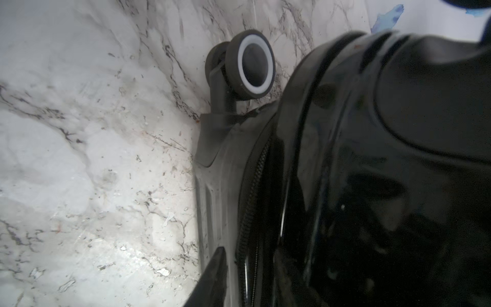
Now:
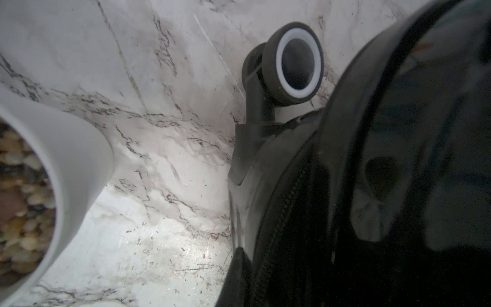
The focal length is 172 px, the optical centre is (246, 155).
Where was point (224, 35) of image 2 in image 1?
out of view
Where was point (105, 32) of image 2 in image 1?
out of view
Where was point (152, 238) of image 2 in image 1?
[133, 79]
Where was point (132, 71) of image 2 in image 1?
out of view
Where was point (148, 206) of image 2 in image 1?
[141, 41]
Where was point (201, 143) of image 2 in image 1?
[210, 17]
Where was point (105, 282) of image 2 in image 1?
[52, 100]
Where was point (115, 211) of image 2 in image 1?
[103, 21]
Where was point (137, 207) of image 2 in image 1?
[129, 34]
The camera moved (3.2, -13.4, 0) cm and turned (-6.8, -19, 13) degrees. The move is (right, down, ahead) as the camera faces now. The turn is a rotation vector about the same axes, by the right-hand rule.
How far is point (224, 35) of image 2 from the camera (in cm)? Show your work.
Match in image 1: out of view, so can't triangulate
Estimated depth ≈ 15.4 cm
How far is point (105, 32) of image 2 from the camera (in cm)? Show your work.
Match in image 1: out of view, so can't triangulate
Estimated depth ≈ 12.8 cm
